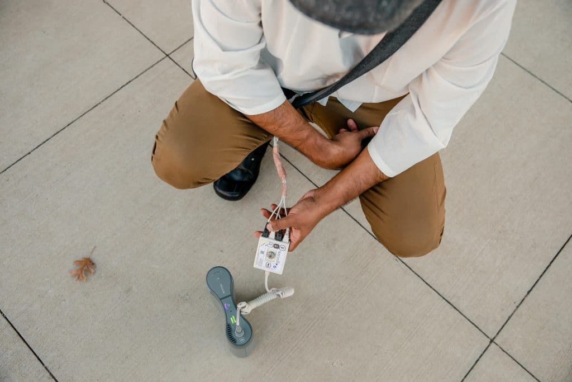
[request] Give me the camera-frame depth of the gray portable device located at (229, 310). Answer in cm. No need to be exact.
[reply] 152 cm.
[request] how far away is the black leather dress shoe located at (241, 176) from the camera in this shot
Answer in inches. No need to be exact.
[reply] 66 in.
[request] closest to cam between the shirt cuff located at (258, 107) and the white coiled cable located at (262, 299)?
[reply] The shirt cuff.
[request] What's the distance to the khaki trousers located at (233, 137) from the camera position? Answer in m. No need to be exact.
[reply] 1.42 m.
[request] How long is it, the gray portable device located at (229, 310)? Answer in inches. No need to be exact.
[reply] 9 in.
